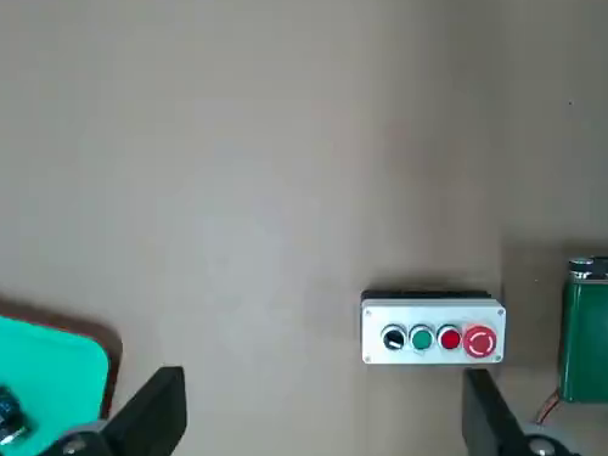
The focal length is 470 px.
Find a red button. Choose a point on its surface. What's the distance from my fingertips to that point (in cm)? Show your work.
Where the fingertips would meet: at (327, 376), depth ≈ 15.6 cm
Red button: at (478, 338), depth ≈ 54.6 cm
Forward = object depth - fingertip depth = 54.6 - 15.6 = 39.0 cm
Right of the fingertips ≈ 15.5 cm
Down from the fingertips ≈ 8.3 cm
Distance = sqrt(forward^2 + right^2 + down^2) = sqrt(39.0^2 + 15.5^2 + 8.3^2) = 42.8 cm
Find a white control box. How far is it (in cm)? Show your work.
Position in the image: (405, 331)
Edge pixels: (361, 331), (504, 331)
Size in the image = 504 - 361 = 143 px
Physical size ≈ 16.9 cm
Distance = focal length * physical size / size in the image = 470 * 16.9 / 143 = 55.5 cm
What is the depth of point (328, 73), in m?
0.579
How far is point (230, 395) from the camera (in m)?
0.642
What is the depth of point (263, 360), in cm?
63.5
